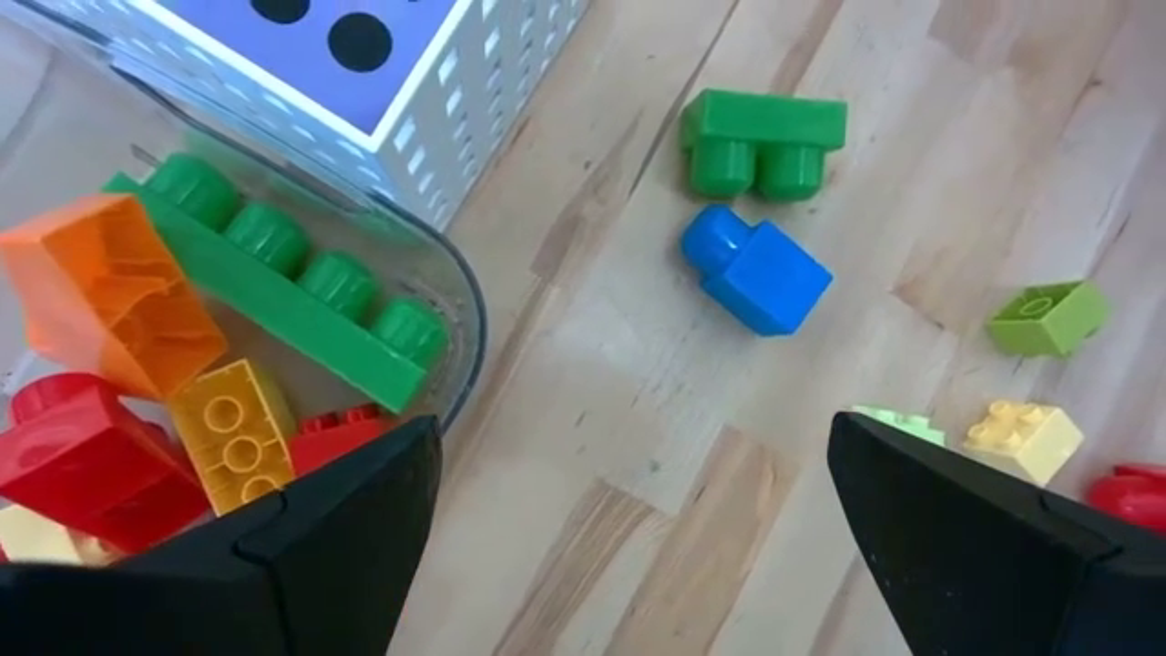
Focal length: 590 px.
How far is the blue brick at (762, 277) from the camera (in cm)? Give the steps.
Real size ≈ 6.0 cm
Edges: (693, 220), (807, 314)
Apparent size = √((807 − 693)² + (314 − 220)²) = 148 px
Distance = focal length × real size ÷ apparent size = 590 × 6.0 ÷ 148 = 23.9 cm
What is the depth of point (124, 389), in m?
0.196
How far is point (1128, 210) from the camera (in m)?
0.301
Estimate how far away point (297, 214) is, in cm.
24.2
